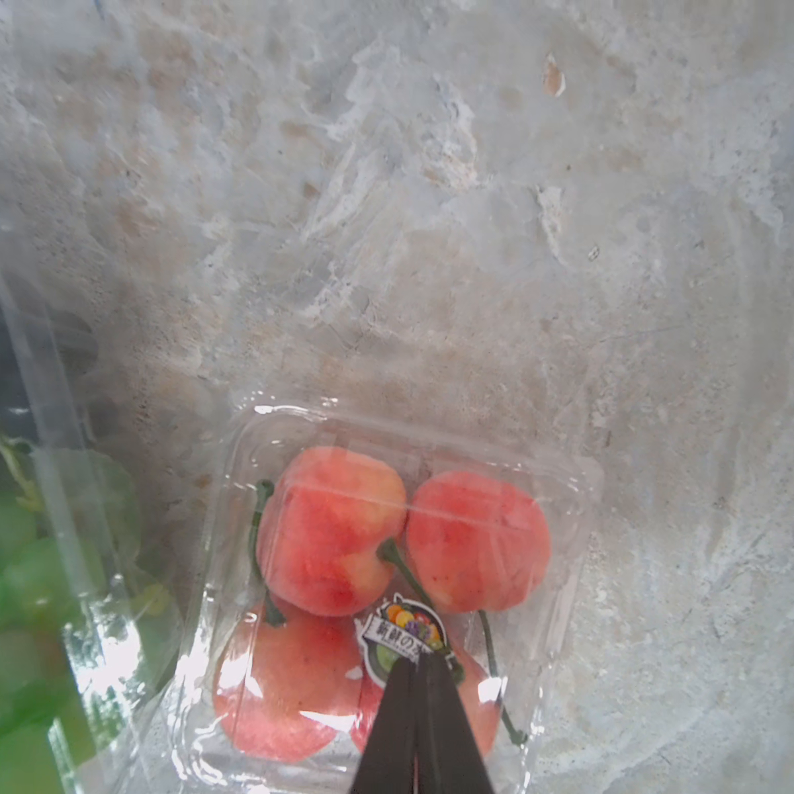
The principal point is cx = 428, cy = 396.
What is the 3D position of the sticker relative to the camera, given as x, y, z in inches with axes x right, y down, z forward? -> -0.1, 2.0, 4.5
